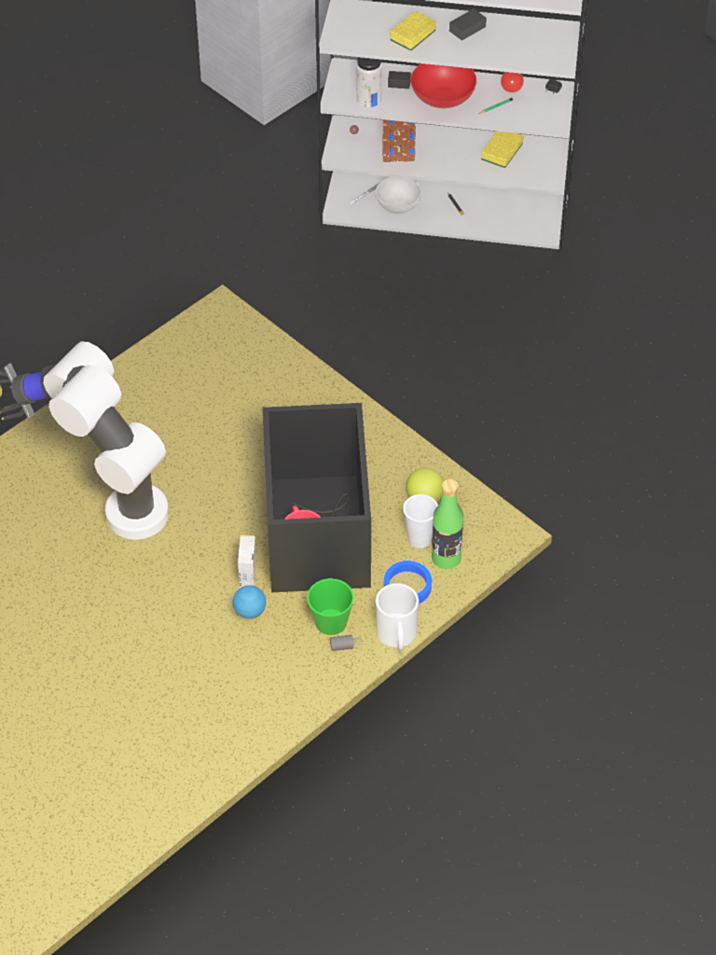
Prompt: distance camera the ball at <249, 602>
Measure in feet. Roughly is fine.
Response: 14

Prompt: Give me the direct distance from the point at <554, 809> to the ball at <249, 602>. Measure in feet. Roughly is fine.
Response: 3

Prompt: If I'm looking through this camera, how far away is the point at <554, 809>, in feet? Roughly is fine.
Response: 16

Prompt: What depth does the camera see the cup at <330, 605> at, in feet? Roughly is fine.
Response: 15

Prompt: Does the camera see the point at <628, 514> from a shorter distance than the mug at <396, 615>? True or false?
Response: false

Prompt: I want to know how far the point at <85, 326> is from the camera. Measure in feet. Roughly is fine.
Response: 19

Prompt: The point at <408, 495> from the mug at <396, 615>, distance, in feet? Roughly is fine.
Response: 1

